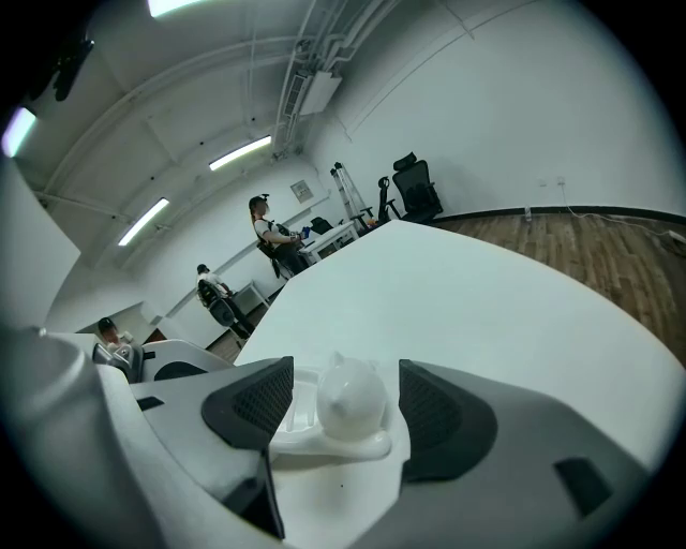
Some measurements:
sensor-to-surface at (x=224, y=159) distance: 2.04 metres
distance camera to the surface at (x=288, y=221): 4.19 metres
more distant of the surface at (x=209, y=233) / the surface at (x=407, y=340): the surface at (x=209, y=233)
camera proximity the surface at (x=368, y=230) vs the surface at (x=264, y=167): the surface at (x=368, y=230)
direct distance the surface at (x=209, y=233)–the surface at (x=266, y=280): 1.88 metres
